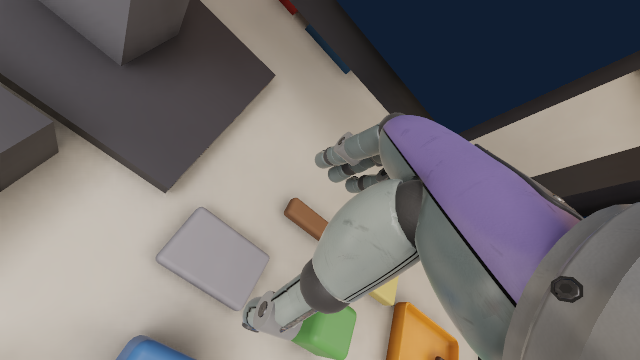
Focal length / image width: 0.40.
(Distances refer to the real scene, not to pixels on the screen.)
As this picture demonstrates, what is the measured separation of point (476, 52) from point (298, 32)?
379mm

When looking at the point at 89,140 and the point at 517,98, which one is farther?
the point at 89,140

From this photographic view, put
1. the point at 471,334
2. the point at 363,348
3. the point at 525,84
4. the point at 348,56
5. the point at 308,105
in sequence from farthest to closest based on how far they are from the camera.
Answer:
the point at 308,105
the point at 363,348
the point at 348,56
the point at 525,84
the point at 471,334

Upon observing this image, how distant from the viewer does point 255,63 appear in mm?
360

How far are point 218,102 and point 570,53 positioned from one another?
11.78 inches

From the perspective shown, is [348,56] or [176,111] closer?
[348,56]

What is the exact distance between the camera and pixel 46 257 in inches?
7.46

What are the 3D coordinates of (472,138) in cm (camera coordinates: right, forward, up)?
(13.2, 23.1, 3.6)

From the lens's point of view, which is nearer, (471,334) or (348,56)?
(471,334)

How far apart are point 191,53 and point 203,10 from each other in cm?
7.6

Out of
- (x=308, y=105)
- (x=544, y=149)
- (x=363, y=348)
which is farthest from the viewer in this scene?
(x=544, y=149)

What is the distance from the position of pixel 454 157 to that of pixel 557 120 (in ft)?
4.50

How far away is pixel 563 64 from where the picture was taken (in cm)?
15.7

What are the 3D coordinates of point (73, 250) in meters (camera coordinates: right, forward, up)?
(-0.184, 0.199, -0.053)

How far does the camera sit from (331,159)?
18.1cm

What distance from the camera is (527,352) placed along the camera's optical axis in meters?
0.04

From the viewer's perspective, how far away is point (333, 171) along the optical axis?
0.21 metres

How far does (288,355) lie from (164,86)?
0.985ft

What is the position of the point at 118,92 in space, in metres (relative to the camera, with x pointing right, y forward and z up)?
(-0.182, 0.241, 0.079)

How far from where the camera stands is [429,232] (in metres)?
0.07

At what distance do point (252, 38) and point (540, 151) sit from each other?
1.34 m

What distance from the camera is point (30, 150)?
18.0 centimetres

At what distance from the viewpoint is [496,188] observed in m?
0.07
